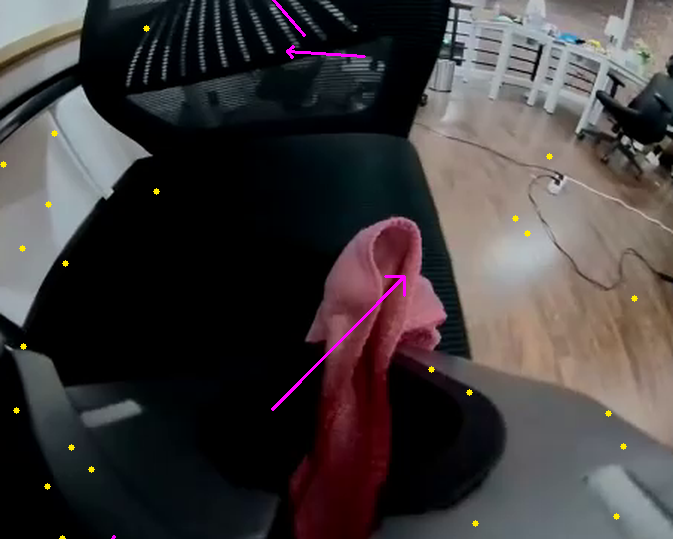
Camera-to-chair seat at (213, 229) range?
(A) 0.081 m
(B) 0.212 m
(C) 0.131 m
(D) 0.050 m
B
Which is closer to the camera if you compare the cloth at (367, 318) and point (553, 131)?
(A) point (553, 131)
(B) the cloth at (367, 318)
B
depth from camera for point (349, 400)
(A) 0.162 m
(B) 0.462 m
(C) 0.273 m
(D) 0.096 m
D
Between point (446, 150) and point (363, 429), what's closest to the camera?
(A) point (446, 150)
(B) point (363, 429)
B
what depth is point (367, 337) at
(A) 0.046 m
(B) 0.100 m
B
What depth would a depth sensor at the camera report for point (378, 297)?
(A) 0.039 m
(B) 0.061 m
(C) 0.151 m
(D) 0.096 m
D
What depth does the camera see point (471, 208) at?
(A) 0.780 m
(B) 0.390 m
A
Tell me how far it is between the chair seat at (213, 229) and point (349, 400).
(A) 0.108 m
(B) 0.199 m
B
